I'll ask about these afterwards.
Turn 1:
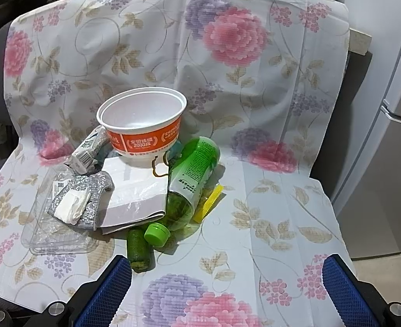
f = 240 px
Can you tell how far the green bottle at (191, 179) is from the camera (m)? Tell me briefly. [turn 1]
About 0.354 meters.
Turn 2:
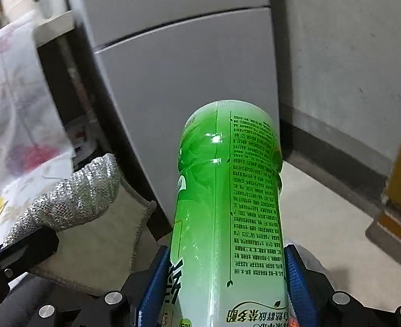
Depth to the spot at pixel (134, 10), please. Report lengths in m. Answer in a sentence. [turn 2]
It's 0.426 meters away.
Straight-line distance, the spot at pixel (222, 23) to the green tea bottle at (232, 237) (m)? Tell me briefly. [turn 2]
approx 0.593 meters
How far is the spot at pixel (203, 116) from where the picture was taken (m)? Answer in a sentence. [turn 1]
Its depth is about 0.460 meters.
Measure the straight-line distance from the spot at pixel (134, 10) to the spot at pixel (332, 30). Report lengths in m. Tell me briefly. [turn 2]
Roughly 0.528 meters.
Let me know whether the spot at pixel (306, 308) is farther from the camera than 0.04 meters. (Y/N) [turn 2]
Y
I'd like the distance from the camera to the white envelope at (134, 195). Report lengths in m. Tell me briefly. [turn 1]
Close to 0.322 meters.
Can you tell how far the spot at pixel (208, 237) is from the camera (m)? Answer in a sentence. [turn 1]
The spot at pixel (208, 237) sits about 0.334 meters away.
